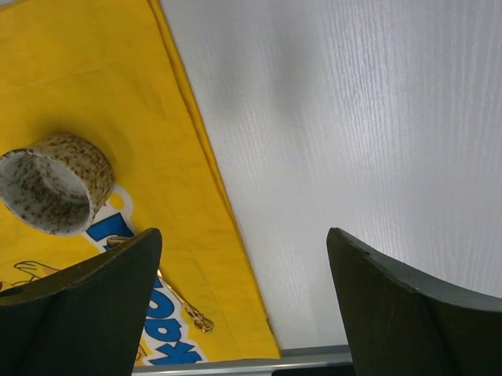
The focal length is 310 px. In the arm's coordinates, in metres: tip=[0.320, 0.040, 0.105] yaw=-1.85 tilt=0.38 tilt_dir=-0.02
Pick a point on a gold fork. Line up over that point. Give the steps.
Gold fork: pixel (202, 323)
Going straight down, the gripper lands at: (257, 158)
Offset right in the image ≈ -0.055 m
Offset up in the image ≈ -0.200 m
Image right, in the arm's axes = (cos(yaw), sin(yaw)) = (cos(-1.85), sin(-1.85)) = (-0.276, -0.961)
Image up, in the arm's axes = (-sin(yaw), cos(yaw)) = (0.961, -0.276)
Move = offset right × image right + offset up × image up = -0.055 × (-0.276, -0.961) + (-0.200) × (0.961, -0.276) = (-0.177, 0.108) m
Goal = tip + move = (0.320, 0.040) + (-0.177, 0.108) = (0.143, 0.148) m
Length of the move = √((-0.177)² + 0.108²) = 0.207 m
Lined up before the move (within 0.02 m)? 0.207 ≥ 0.02, so no
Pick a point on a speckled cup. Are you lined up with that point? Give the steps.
Speckled cup: pixel (56, 180)
Going straight down, the gripper lands at: (257, 158)
Offset right in the image ≈ -0.162 m
Offset up in the image ≈ -0.026 m
Image right, in the arm's axes = (cos(yaw), sin(yaw)) = (cos(-1.85), sin(-1.85)) = (-0.276, -0.961)
Image up, in the arm's axes = (-sin(yaw), cos(yaw)) = (0.961, -0.276)
Move = offset right × image right + offset up × image up = -0.162 × (-0.276, -0.961) + (-0.026) × (0.961, -0.276) = (0.020, 0.163) m
Goal = tip + move = (0.320, 0.040) + (0.020, 0.163) = (0.340, 0.203) m
Length of the move = √(0.020² + 0.163²) = 0.164 m
Lined up (within 0.02 m)? 0.164 ≥ 0.02, so no
